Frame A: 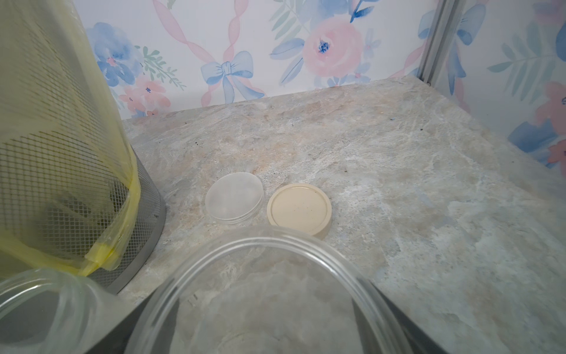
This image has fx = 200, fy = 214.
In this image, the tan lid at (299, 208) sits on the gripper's right.
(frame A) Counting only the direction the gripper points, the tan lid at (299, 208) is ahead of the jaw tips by 14.3 centimetres.
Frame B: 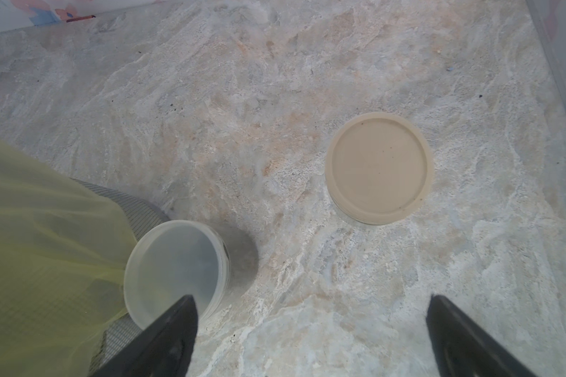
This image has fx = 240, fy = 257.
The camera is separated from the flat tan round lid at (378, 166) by 18.3 centimetres.
